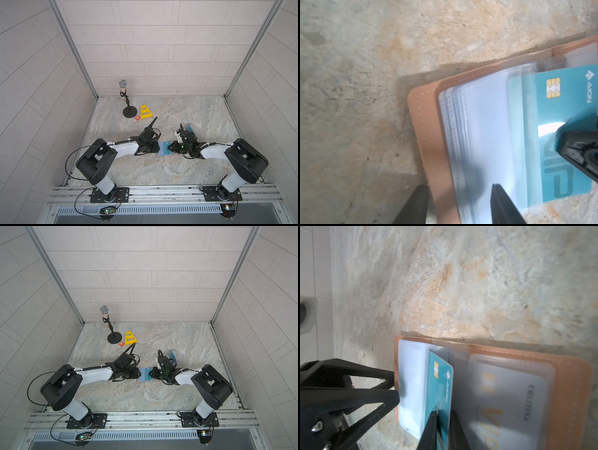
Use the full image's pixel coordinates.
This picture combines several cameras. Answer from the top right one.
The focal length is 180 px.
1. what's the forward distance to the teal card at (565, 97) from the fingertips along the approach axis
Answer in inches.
~1.2 in
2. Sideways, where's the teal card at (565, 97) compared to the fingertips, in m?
Right 0.063 m
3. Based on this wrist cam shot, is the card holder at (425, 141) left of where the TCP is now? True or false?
True
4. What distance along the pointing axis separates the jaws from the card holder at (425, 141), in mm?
~7 mm
